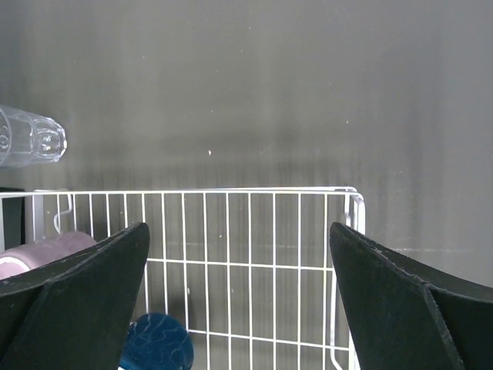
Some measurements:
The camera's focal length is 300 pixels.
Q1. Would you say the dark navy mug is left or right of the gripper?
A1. left

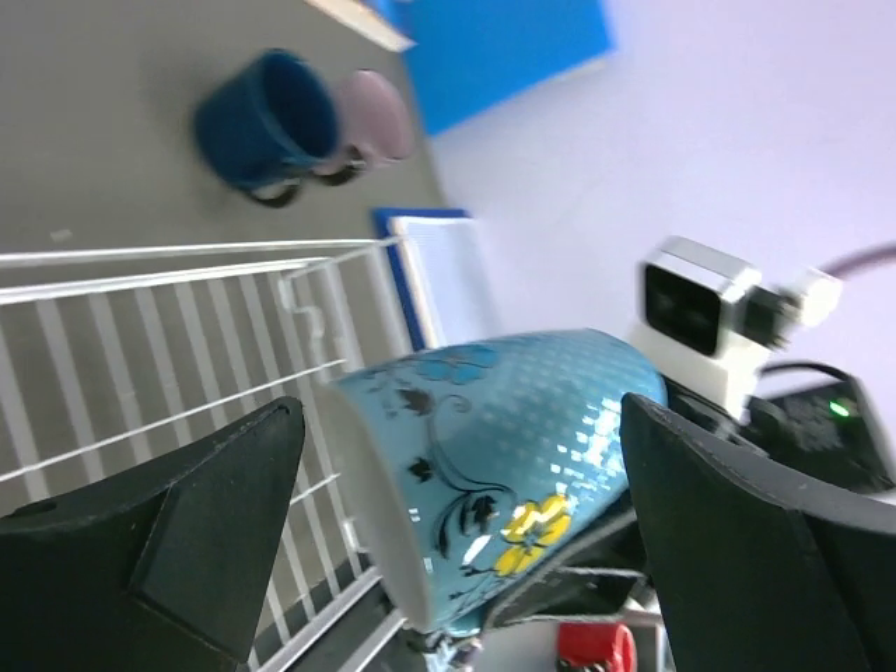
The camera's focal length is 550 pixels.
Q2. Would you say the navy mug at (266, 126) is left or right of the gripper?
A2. left

